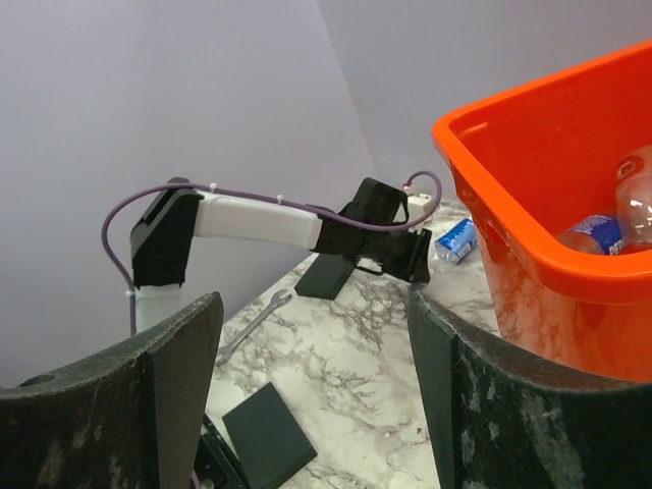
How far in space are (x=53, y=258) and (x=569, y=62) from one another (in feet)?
3.111

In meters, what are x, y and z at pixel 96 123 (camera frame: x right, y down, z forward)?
(-0.422, -0.224, 0.715)

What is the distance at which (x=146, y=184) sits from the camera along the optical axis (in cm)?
79.2

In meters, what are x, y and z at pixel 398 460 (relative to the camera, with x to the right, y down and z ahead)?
(0.094, 0.287, 0.532)

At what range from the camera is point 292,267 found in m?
1.049

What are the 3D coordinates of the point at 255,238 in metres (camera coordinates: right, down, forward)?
(-0.101, -0.012, 0.545)

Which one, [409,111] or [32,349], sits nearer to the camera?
[32,349]

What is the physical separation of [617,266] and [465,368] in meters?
0.155

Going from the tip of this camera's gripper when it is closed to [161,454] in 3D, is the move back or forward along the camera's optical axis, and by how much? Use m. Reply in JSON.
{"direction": "back", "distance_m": 0.055}

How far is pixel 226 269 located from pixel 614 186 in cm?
75.7

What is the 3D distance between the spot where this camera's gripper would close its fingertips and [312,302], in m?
0.728

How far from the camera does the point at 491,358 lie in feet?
0.269

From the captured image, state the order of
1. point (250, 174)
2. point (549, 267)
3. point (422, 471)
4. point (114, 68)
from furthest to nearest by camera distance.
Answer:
point (250, 174)
point (114, 68)
point (422, 471)
point (549, 267)

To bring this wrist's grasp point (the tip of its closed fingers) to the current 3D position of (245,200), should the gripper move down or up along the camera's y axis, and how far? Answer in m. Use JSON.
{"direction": "up", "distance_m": 0.082}

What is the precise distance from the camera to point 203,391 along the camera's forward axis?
0.126 meters

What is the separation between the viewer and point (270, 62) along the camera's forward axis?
891 mm

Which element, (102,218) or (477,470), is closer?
(477,470)

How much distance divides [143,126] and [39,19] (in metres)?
0.214

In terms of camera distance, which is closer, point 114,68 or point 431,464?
point 431,464

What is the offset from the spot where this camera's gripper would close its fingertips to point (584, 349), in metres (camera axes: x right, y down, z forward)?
(0.169, 0.046, 0.104)

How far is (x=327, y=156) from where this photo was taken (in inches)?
41.19

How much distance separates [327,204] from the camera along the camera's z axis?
1.084 m

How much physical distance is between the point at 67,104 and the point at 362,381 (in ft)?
2.265

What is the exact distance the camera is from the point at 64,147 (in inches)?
27.33

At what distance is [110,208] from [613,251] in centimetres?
79.4

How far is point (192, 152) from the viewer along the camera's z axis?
2.729ft

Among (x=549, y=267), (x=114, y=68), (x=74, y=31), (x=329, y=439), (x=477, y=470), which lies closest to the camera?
(x=477, y=470)
